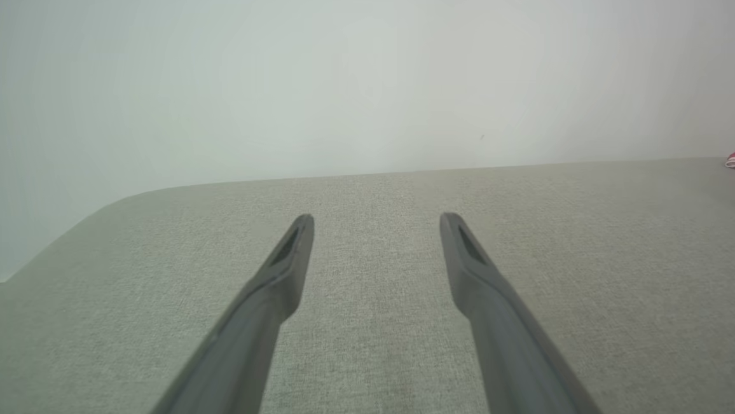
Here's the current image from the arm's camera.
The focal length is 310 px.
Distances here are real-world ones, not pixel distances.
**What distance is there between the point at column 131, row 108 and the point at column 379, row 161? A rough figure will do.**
Straight line: 44 cm.

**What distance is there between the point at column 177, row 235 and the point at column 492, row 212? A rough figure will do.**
Straight line: 32 cm.

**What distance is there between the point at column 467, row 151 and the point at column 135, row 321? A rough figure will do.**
Straight line: 57 cm.

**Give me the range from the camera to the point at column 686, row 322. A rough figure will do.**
20 cm.

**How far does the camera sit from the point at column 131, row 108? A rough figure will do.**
52 cm, roughly.

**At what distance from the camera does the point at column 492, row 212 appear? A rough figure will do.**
I'd estimate 32 cm.

